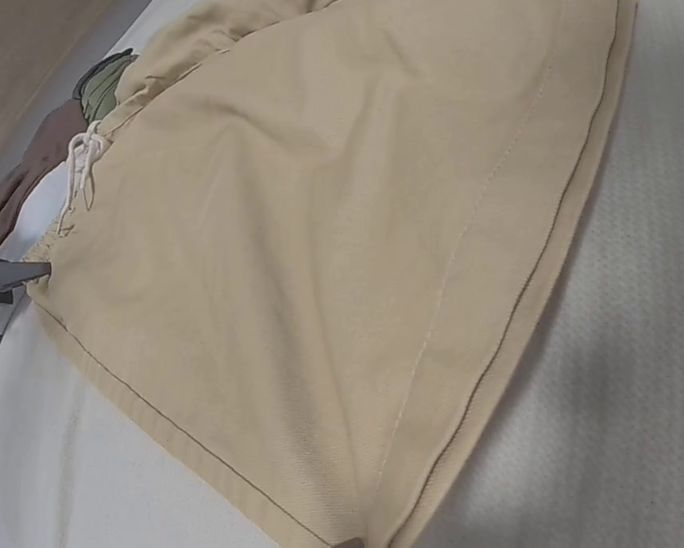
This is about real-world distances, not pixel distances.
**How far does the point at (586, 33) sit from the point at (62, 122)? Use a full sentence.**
A straight line from the point at (62, 122) to the point at (586, 33) would be 65.3 cm long.

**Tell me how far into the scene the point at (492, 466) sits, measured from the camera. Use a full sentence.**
From where the picture was taken, the point at (492, 466) is about 8.2 cm away.

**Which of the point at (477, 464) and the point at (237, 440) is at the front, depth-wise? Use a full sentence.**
Between the point at (477, 464) and the point at (237, 440), the lens is nearest to the point at (477, 464).

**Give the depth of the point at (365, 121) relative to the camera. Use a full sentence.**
Seen from the camera, the point at (365, 121) lies at a depth of 14.9 cm.

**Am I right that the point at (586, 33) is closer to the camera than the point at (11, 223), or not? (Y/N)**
Y

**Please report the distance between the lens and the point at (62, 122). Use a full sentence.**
The distance between the lens and the point at (62, 122) is 52.7 cm.

